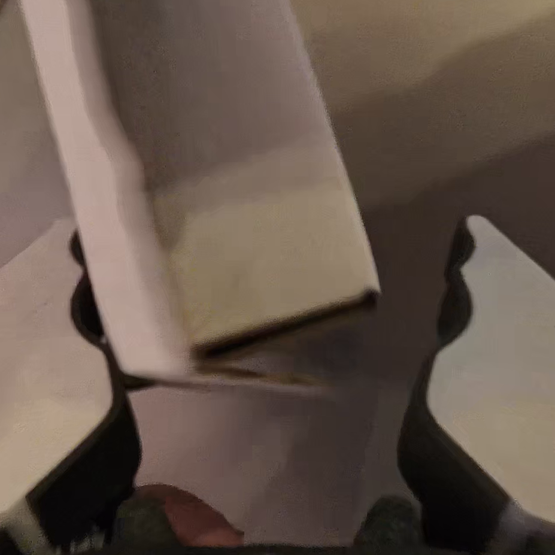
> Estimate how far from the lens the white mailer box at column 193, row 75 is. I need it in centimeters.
8.6 cm
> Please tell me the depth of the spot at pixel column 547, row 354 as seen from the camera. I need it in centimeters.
8.2 cm
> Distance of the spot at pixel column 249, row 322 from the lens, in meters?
0.082 m
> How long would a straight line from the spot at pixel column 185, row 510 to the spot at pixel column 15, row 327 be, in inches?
5.4 in
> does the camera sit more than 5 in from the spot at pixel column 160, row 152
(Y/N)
N
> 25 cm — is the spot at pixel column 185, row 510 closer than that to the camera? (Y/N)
Y
